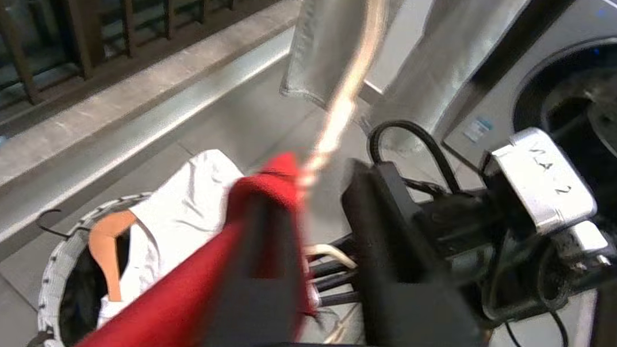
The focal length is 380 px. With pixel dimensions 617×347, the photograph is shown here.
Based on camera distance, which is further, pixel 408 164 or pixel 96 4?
pixel 408 164

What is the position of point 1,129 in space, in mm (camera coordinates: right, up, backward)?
(-650, 94, -749)

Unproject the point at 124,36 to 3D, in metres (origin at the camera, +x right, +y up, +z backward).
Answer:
(-0.466, 0.346, -0.924)

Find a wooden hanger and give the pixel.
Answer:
(108, 244)

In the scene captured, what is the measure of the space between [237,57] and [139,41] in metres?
0.306

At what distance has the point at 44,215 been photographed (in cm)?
90.0

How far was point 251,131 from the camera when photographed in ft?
4.475

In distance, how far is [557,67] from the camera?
1198mm

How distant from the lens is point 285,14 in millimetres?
1340

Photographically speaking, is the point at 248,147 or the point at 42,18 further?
the point at 248,147

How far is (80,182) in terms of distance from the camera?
96.8cm

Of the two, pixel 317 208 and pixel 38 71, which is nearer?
pixel 38 71

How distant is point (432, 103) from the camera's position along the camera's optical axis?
750 millimetres

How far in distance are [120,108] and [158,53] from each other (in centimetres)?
20.0

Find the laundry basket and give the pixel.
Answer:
[53,267]

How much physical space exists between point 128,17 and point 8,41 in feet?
0.921

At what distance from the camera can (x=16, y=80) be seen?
31.13 inches

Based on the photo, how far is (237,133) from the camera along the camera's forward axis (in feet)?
4.387

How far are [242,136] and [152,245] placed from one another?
0.706 m

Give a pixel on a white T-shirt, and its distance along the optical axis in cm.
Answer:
[177, 210], 69.9 cm
